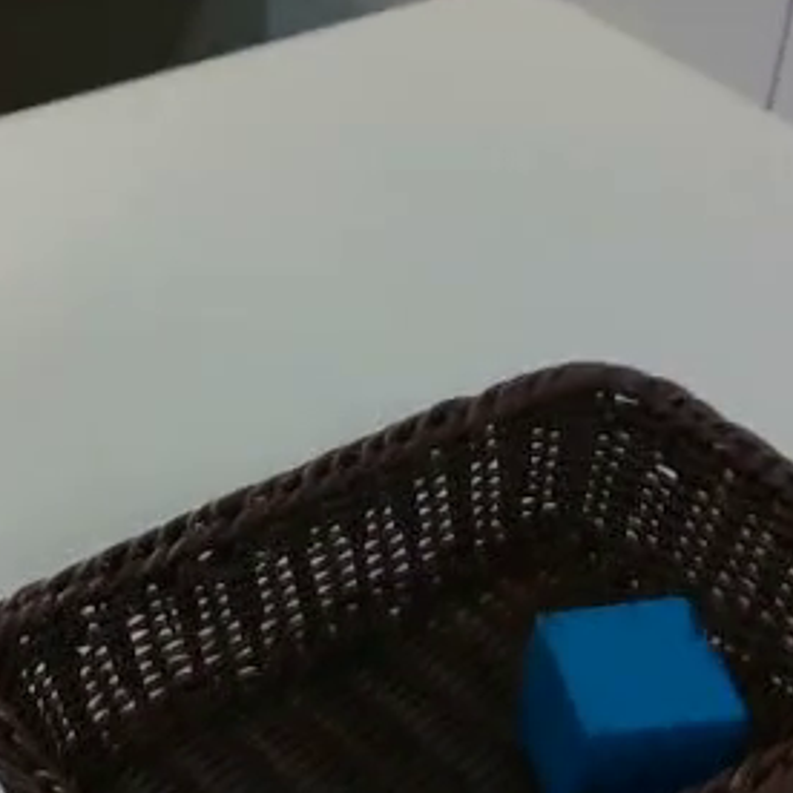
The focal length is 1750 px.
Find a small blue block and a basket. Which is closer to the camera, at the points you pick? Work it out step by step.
Small blue block: at (630, 705), depth ≈ 51.8 cm
Basket: at (248, 713), depth ≈ 59.5 cm
Compare the depths: 51.8 < 59.5
Closer: small blue block
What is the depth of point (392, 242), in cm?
83.9
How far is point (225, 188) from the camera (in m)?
0.882
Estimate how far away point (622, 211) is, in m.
0.858
